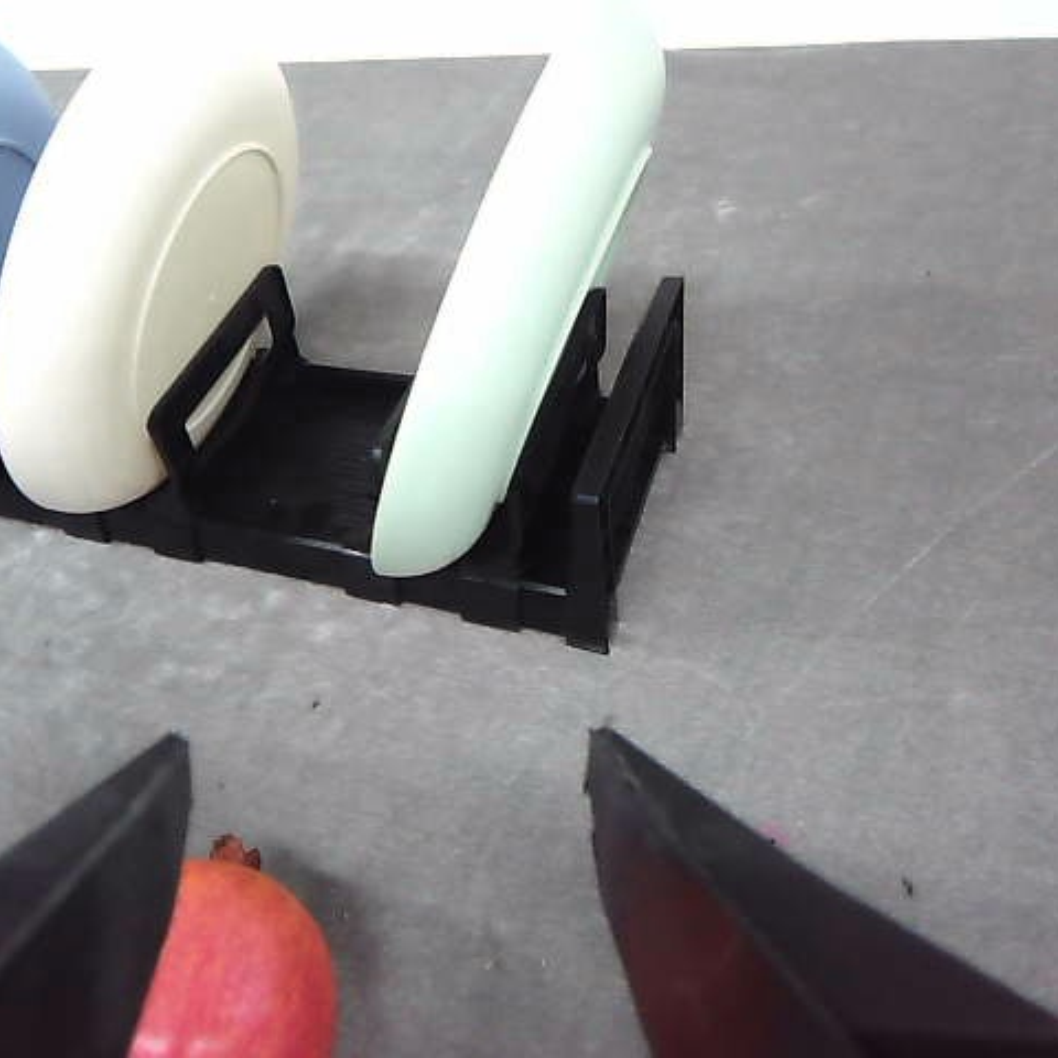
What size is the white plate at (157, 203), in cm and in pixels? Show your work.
Real span ≈ 16.7 cm
Edges: (33, 499), (228, 55)
Span in the image = sqrt((228 - 33)^2 + (499 - 55)^2) = 485 px
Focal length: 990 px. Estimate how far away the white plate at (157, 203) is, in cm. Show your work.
Distance = focal length * real span / span in the image = 990 * 16.7 / 485 = 34.1 cm
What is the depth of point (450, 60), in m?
0.713
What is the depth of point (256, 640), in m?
0.391
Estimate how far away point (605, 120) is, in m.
0.247
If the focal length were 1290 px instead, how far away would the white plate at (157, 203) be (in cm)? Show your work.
Distance = focal length * real span / span in the image = 1290 * 16.7 / 485 = 44.4 cm
